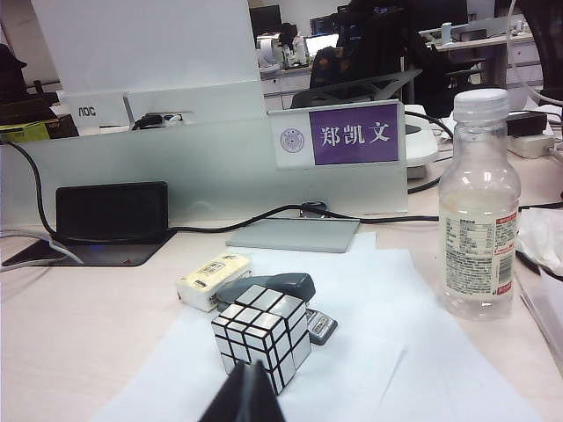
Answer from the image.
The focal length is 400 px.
Given that the bottle at <479, 207> won't move, must the stapler at <294, 283> go left or right to reach it? Answer: right
Which side is the silver cube at <261, 334> on compared to the bottle at <479, 207> in the image, right or left? Answer: left
in the photo, does the bottle at <479, 207> have to go down or up to get to the silver cube at <261, 334>? Answer: down
To get the bottle at <479, 207> onto the stapler at <294, 283>, is the required image direction down or up? Answer: down
